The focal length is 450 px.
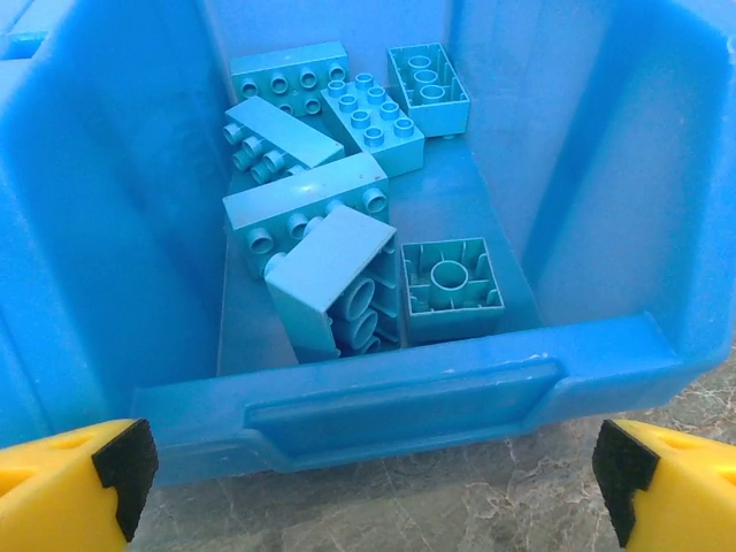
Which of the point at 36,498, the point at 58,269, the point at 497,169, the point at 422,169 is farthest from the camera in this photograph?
the point at 422,169

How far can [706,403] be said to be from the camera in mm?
154

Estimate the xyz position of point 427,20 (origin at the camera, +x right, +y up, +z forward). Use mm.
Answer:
(30, 140, 249)

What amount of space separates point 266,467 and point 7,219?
0.08 metres

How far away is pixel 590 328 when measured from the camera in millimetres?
110

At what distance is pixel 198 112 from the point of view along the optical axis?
189 mm

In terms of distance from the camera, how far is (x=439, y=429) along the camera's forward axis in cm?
11.7

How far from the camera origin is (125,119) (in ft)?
0.40

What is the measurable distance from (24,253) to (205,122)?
133 millimetres

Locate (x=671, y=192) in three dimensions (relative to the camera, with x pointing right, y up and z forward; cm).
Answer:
(6.7, 1.8, 10.1)

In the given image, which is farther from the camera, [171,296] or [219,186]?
[219,186]

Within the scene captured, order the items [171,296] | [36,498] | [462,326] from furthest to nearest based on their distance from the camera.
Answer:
[462,326] → [171,296] → [36,498]

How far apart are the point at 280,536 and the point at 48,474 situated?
8.6 cm

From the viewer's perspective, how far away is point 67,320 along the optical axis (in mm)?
85

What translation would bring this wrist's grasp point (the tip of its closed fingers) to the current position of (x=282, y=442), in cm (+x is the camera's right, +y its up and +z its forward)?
(-2.2, -0.6, 1.5)

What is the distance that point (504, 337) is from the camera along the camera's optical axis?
0.11 m

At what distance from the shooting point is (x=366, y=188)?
0.18m

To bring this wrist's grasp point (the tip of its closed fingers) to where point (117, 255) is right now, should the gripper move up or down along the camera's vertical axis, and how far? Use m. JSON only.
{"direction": "up", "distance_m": 0.039}

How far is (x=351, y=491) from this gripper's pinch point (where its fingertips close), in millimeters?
59

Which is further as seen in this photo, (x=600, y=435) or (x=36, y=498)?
(x=600, y=435)

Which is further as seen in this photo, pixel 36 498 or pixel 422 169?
pixel 422 169

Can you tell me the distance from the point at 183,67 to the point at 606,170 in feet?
0.52

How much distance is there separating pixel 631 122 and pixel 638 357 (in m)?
0.06

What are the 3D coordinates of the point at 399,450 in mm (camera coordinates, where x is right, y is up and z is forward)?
(7, -48, 122)

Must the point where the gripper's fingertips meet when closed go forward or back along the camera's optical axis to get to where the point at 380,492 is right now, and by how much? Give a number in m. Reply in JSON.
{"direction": "forward", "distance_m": 0.047}

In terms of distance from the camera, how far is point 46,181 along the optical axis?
0.08 meters

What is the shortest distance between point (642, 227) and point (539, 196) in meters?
0.06
